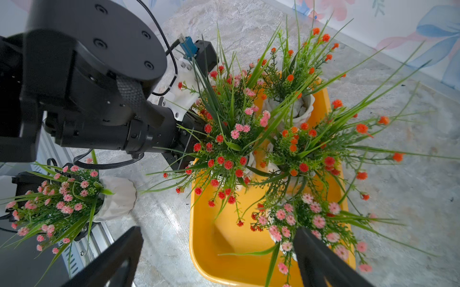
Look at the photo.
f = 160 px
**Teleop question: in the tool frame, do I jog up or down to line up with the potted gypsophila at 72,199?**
Down

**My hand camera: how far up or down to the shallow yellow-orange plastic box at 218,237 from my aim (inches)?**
Down by 8.9 inches

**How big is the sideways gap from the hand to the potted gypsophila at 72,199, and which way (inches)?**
Left by 10.2 inches

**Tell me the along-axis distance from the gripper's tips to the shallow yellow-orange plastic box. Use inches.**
6.1 inches

